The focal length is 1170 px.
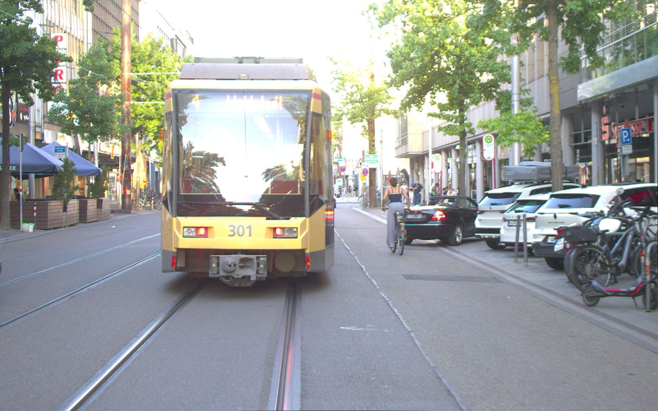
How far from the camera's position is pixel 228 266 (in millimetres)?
14998

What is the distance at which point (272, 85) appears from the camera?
1612cm

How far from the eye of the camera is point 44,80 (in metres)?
41.8

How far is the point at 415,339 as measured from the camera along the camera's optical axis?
1195 cm

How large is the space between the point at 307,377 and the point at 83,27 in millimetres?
64639

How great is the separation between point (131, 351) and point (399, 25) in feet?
96.7

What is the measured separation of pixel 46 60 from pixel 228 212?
25146 mm

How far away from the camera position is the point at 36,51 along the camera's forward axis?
3752 cm

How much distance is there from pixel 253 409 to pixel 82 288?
10327 millimetres

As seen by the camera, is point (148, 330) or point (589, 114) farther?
point (589, 114)

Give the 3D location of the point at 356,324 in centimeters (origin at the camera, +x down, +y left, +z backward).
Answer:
(135, -33, -1297)

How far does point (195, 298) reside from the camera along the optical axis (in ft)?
52.6

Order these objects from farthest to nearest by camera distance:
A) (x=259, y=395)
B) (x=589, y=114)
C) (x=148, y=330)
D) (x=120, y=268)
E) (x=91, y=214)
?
(x=91, y=214)
(x=589, y=114)
(x=120, y=268)
(x=148, y=330)
(x=259, y=395)

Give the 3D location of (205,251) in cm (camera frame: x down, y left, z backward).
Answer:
(65, 158, -1532)

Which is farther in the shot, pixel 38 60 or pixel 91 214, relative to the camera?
pixel 91 214

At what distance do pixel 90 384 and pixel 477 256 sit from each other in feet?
61.9

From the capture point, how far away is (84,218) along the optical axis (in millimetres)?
45034

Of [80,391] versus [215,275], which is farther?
[215,275]

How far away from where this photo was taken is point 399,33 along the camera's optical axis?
39719 millimetres

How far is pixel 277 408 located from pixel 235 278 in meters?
6.87

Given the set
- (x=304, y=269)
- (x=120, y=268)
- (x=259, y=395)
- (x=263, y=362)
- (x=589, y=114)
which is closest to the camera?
(x=259, y=395)

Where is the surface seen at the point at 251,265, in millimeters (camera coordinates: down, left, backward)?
(829, 978, -15162)

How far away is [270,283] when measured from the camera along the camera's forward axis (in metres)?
16.1
